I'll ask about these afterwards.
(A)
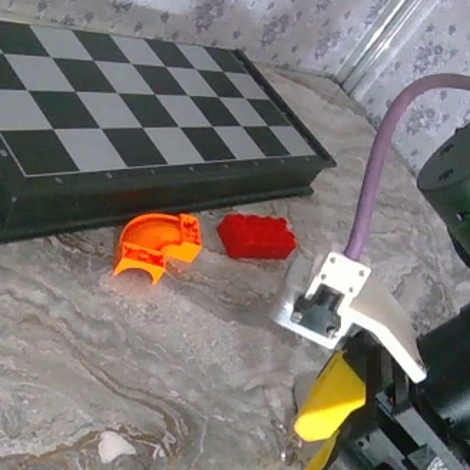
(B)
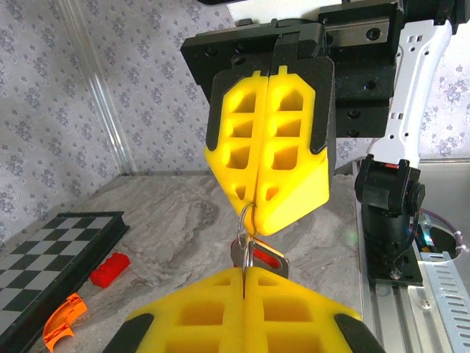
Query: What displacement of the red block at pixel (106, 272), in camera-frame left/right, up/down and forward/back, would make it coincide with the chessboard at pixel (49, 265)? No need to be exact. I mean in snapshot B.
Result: left 4 inches, up 0 inches and forward 0 inches
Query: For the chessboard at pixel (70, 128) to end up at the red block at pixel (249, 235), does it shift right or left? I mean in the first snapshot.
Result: right
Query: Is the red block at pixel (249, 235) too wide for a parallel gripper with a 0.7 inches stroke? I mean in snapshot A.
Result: yep
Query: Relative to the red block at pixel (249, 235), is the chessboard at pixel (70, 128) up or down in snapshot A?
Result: up
